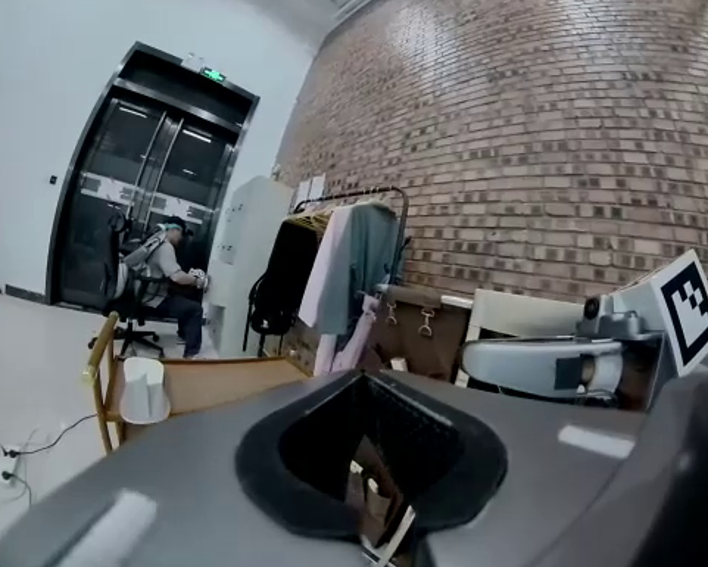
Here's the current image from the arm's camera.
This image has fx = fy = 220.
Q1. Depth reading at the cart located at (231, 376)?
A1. Around 0.67 metres.

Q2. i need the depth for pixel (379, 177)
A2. Around 1.38 metres.

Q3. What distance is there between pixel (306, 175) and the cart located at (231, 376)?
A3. Around 1.99 metres.

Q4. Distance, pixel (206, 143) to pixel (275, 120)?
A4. Around 1.07 metres.

